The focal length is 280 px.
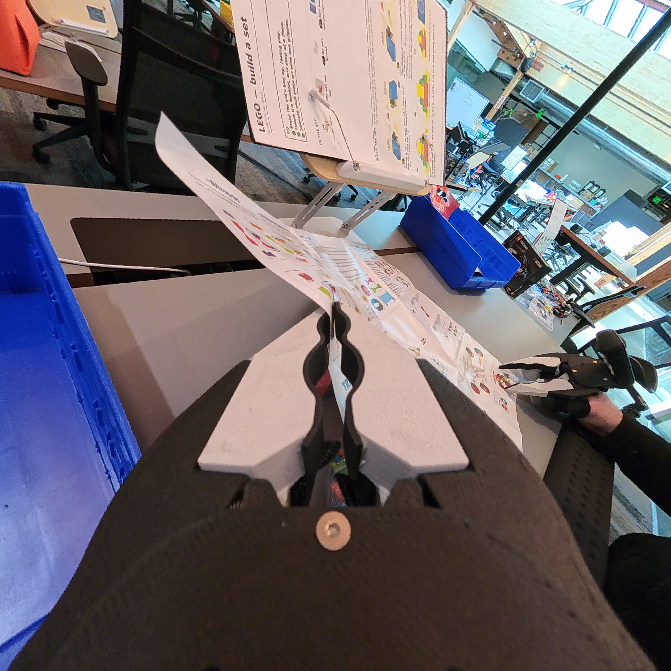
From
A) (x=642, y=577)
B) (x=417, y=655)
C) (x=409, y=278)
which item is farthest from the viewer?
(x=409, y=278)

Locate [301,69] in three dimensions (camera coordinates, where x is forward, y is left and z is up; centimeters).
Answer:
(31.8, 3.8, 30.0)

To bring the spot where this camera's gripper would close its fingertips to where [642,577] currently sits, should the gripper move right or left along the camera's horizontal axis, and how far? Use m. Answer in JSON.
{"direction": "right", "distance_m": 0.335}

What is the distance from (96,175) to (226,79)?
1368 millimetres

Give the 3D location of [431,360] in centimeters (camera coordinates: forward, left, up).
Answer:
(46.7, -16.0, -4.1)

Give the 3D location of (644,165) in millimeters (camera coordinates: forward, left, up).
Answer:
(4774, -5247, 2889)

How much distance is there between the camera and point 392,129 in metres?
0.435

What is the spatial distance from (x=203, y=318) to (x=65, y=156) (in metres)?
2.340

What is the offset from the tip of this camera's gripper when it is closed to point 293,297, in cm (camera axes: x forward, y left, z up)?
(28.0, 6.5, 4.3)

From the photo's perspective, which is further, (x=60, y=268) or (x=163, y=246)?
(x=163, y=246)

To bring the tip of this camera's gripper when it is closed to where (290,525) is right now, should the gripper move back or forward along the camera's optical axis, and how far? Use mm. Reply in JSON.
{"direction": "back", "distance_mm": 102}

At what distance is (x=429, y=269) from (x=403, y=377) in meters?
0.696

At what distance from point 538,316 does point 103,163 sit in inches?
97.74

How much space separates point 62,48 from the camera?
1.161m

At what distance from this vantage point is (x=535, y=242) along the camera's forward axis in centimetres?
202.0

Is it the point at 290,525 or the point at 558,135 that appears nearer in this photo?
the point at 290,525

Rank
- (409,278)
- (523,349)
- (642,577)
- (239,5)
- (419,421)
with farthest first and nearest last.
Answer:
(523,349) > (409,278) > (642,577) > (239,5) > (419,421)

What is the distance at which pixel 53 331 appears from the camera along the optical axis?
0.255 m

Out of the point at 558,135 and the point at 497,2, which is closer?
the point at 558,135

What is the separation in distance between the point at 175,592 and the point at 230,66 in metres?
1.424

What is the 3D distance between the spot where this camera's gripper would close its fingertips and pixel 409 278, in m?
0.532

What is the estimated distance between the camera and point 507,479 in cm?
6.1

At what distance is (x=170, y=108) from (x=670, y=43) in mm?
7231

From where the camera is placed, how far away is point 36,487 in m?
0.195

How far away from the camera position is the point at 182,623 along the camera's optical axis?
0.040m

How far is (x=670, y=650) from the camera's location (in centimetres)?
25.0

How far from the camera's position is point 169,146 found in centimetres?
13.3
